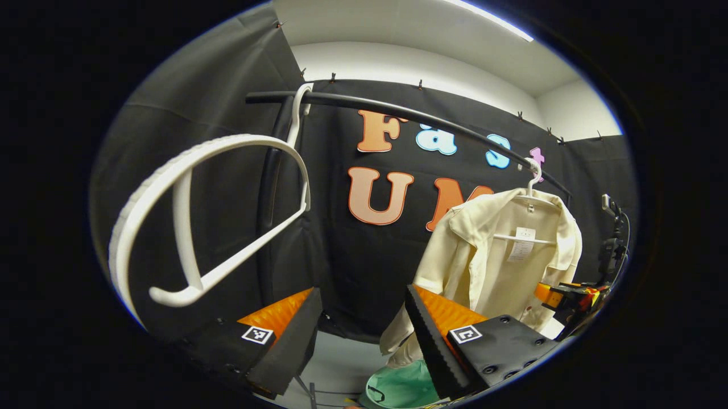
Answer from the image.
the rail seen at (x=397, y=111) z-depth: 21.7 centimetres
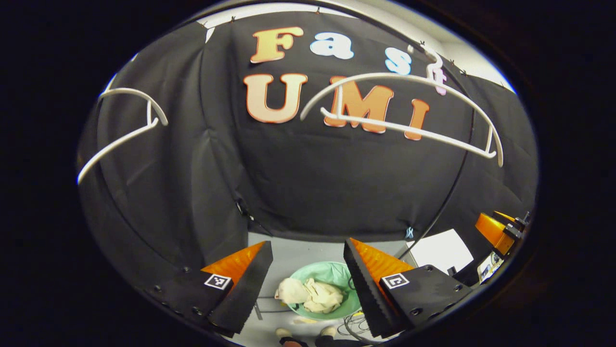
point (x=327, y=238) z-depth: 132.9 centimetres
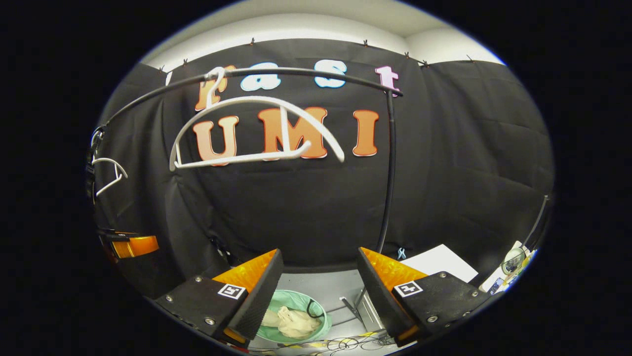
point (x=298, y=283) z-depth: 109.8 centimetres
